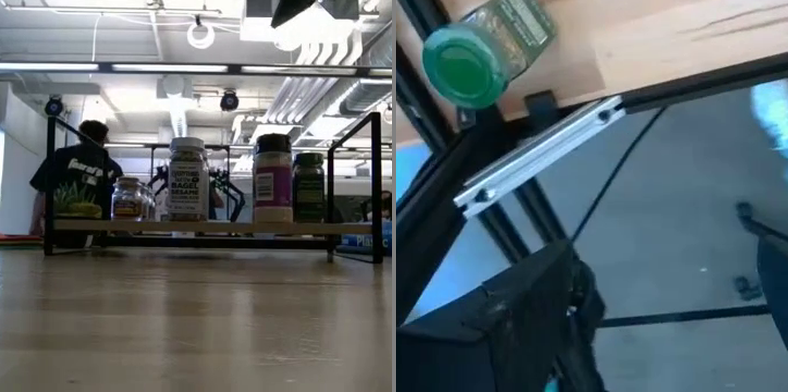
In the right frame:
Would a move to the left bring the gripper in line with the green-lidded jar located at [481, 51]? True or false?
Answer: True
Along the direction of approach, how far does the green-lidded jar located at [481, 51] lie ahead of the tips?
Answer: Estimated 126 mm.
